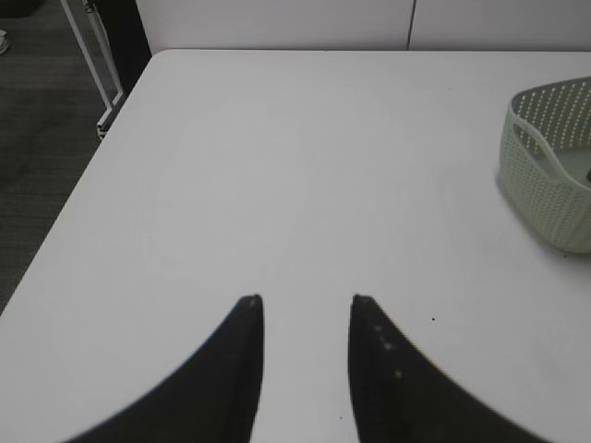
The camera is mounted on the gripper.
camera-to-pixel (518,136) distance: 0.40 metres.
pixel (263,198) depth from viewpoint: 0.47 metres.
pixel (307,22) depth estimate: 0.64 metres.
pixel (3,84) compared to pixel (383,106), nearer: Pixel (383,106).
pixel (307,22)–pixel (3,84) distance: 1.79 metres.
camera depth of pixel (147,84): 0.62 metres.
